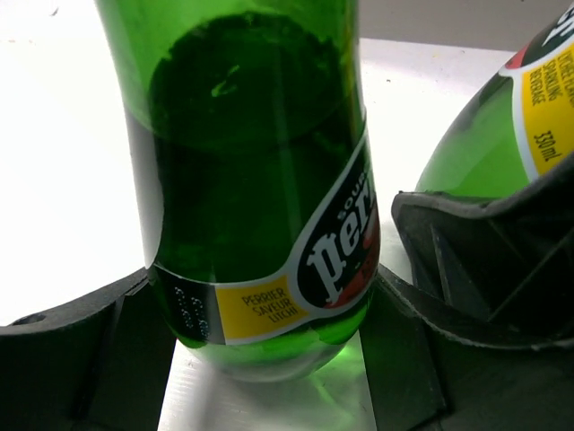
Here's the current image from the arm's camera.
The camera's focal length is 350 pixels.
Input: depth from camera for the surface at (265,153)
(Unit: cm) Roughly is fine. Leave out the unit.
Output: 7
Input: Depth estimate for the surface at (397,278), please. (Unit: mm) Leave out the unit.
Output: 111
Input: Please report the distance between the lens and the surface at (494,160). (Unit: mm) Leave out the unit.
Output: 99
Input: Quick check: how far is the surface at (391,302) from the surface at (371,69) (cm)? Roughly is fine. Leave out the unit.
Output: 20
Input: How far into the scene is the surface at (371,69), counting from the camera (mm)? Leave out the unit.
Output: 250
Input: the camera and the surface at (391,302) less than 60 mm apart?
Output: No
